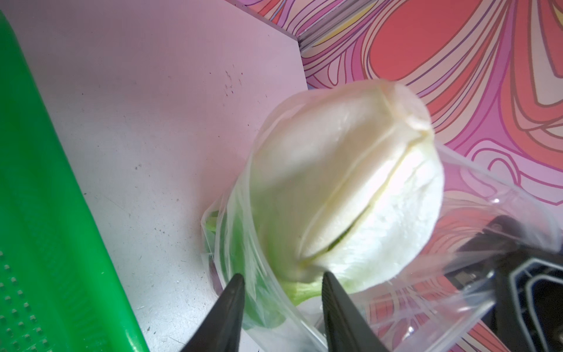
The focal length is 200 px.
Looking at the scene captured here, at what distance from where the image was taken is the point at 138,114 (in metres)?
0.26

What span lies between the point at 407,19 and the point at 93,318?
0.73m

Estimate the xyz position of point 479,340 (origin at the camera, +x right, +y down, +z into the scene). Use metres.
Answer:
(0.495, 0.394, 0.494)

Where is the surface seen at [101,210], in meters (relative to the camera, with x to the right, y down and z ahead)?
(-0.203, 0.040, 0.220)

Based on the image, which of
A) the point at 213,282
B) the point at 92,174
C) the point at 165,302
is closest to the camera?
the point at 92,174

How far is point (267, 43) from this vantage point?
1.630 ft

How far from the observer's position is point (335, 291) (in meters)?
0.08

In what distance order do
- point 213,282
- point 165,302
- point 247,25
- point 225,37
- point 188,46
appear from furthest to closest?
point 247,25 → point 225,37 → point 188,46 → point 213,282 → point 165,302

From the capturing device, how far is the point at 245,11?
472 millimetres

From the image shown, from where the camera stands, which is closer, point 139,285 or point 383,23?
point 139,285

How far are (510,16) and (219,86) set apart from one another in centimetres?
58.4

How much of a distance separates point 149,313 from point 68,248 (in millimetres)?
148

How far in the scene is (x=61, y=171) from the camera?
13.6 centimetres

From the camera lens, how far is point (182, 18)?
33.1cm

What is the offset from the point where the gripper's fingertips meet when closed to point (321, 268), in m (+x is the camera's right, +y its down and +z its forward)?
(0.020, -0.007, 0.003)

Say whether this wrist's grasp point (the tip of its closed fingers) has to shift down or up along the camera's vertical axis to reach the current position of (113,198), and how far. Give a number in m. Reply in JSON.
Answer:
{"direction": "up", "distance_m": 0.023}

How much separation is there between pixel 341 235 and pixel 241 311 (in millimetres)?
59

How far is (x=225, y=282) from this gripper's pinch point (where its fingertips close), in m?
0.08

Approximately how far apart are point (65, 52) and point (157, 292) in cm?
28.1

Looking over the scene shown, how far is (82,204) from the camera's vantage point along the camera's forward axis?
141 millimetres

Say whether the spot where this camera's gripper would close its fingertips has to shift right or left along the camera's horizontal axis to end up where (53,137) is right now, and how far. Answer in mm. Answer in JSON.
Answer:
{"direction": "left", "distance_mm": 159}

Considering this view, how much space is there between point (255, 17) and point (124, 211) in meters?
0.50

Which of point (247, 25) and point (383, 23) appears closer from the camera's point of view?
point (247, 25)

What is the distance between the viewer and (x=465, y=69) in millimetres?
436

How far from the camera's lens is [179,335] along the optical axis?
257 millimetres

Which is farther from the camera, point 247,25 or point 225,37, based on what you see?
point 247,25

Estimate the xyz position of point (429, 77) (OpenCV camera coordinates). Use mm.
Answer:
(355, -217, 478)
